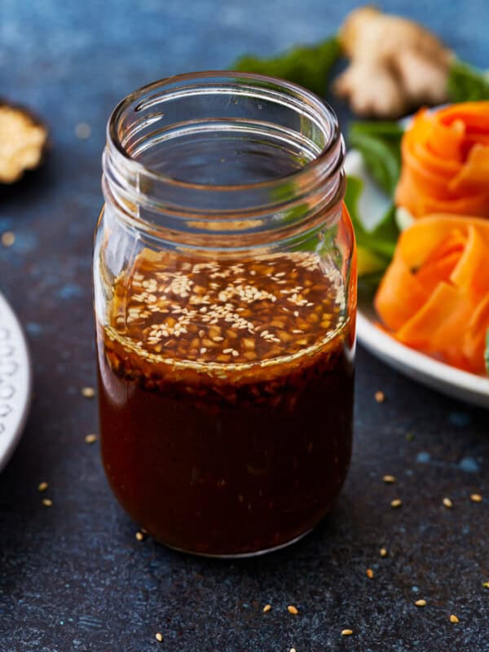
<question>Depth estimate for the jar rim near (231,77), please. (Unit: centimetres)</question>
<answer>42.6</answer>
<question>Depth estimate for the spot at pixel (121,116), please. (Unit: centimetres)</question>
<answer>40.6</answer>
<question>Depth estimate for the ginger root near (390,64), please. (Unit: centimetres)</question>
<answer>66.2</answer>
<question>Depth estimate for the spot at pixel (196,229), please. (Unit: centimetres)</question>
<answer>38.8</answer>
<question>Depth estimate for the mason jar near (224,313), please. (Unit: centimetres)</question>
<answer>40.7</answer>
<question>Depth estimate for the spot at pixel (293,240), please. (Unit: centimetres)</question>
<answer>39.9</answer>
